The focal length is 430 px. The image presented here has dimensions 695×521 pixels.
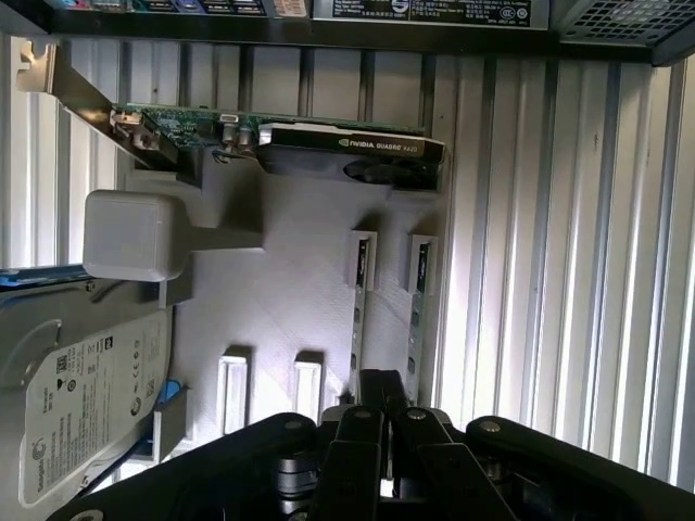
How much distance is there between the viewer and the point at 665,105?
0.895ft

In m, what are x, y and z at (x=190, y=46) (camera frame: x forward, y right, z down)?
(0.277, -0.102, -0.143)

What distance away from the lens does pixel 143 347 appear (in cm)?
24.1

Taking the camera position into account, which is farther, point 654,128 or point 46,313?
point 654,128

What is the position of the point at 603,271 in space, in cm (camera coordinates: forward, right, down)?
(28.2, 17.1, 0.4)

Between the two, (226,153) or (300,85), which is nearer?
(226,153)

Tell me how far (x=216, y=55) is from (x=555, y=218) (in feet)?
0.809

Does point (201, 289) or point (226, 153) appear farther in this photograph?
point (201, 289)

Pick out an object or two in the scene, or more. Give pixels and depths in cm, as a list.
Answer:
- hard drive (81, 413): 19.0 cm
- graphics card (326, 141): 19.7 cm

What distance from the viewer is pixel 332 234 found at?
274 millimetres

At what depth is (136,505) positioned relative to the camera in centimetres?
7.4

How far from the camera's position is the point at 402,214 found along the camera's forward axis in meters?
0.273

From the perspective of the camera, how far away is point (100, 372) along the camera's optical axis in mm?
202

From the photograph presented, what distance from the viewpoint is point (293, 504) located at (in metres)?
0.099

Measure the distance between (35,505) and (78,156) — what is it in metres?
0.212

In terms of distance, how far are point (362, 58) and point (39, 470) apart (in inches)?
10.78

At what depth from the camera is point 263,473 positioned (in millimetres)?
95
